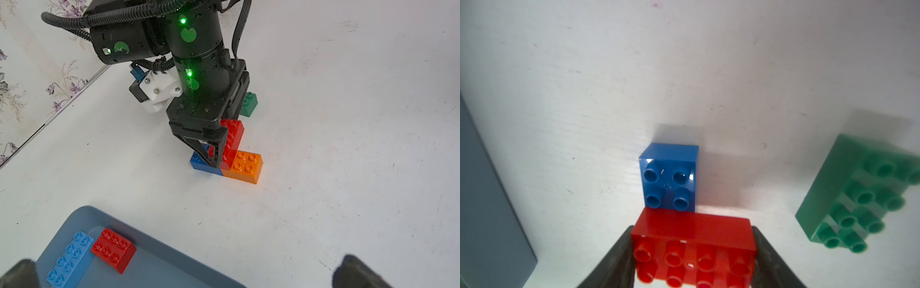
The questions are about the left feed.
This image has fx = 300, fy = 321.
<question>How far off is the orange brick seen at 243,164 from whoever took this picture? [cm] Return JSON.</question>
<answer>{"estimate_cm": 40.9}</answer>
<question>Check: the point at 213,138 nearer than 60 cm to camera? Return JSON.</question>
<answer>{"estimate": true}</answer>
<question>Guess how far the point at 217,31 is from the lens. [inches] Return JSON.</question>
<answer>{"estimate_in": 10.9}</answer>
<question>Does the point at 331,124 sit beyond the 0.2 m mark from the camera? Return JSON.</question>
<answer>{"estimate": true}</answer>
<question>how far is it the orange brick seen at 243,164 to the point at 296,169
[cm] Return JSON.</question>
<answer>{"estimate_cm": 6.8}</answer>
